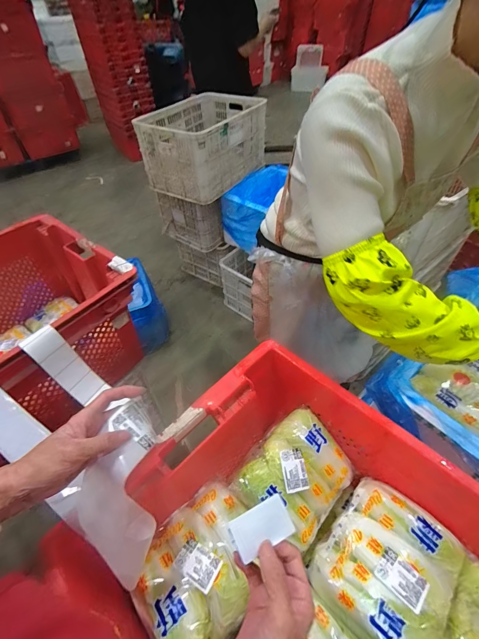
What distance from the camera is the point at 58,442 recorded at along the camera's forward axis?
304 millimetres

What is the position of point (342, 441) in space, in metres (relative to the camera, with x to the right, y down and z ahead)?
(0.177, 0.209, 0.512)

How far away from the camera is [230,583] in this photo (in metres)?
0.392

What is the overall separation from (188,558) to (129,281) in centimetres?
52.8

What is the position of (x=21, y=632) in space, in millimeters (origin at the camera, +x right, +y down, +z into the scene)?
(-145, 208, 198)

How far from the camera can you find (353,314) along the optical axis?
1.516ft

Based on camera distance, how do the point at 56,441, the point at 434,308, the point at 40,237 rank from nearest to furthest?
the point at 56,441, the point at 434,308, the point at 40,237

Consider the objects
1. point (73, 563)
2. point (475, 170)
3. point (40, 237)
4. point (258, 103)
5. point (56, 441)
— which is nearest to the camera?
point (56, 441)

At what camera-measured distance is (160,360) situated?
1.607 metres

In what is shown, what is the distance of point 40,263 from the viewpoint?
905 mm

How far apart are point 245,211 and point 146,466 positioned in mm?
1337

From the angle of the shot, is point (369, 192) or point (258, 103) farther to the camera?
point (258, 103)

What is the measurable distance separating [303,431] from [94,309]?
1.609 feet

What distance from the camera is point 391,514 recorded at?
0.434 meters

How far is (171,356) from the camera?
63.46 inches

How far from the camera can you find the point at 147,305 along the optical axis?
1462 mm

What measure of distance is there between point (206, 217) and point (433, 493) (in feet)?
4.904

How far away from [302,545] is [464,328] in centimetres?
39.0

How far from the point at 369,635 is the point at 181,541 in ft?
0.850

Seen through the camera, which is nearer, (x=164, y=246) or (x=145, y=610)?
(x=145, y=610)

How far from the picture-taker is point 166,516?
459 mm

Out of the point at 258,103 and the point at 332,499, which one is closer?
the point at 332,499

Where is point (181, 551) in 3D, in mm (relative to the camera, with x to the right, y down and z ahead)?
(-80, 324, 417)
